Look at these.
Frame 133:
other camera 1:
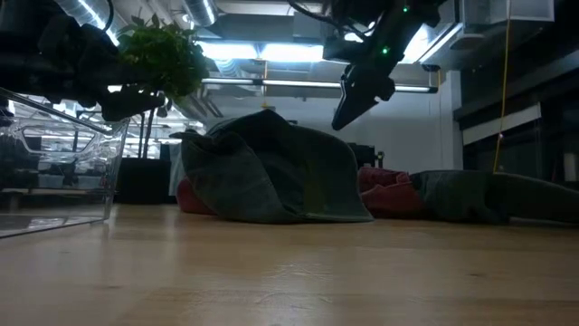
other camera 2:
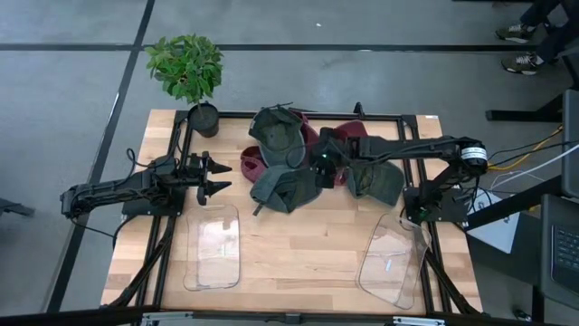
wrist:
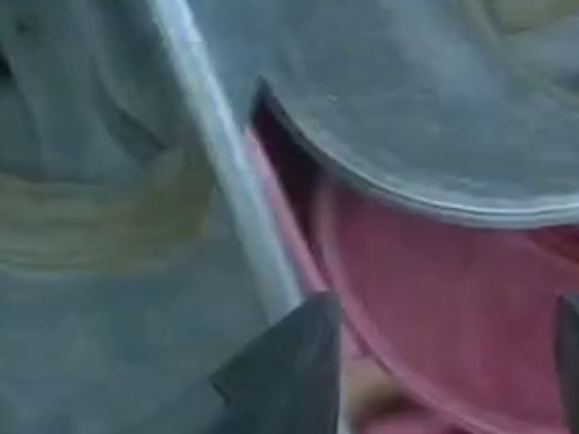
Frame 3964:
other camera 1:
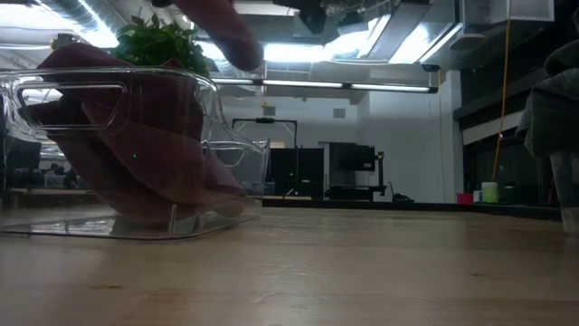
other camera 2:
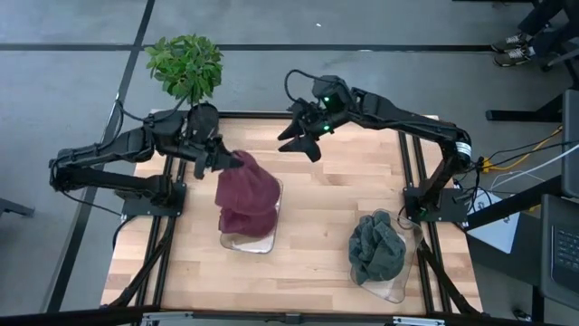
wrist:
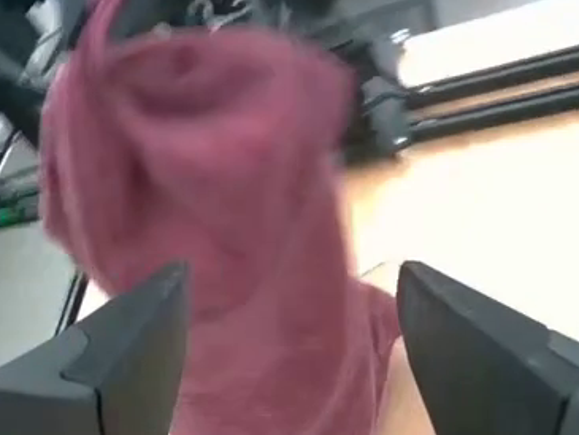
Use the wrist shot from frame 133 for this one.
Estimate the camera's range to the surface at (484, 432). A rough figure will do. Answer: About 218 mm.
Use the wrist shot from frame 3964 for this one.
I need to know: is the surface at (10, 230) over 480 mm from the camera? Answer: yes
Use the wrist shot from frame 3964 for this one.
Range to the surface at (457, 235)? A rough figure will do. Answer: The depth is 535 mm.
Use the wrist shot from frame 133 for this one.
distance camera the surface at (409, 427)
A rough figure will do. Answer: I'd say 222 mm.
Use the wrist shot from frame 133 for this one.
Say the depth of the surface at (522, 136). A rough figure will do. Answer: Depth: 213 mm.
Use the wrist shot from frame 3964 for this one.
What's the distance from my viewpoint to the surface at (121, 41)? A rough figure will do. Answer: 174 mm from the camera.
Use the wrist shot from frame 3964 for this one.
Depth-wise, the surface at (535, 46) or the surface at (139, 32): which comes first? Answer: Looks like the surface at (139, 32).
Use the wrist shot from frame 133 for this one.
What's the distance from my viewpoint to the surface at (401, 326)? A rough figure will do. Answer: It's about 224 mm away.
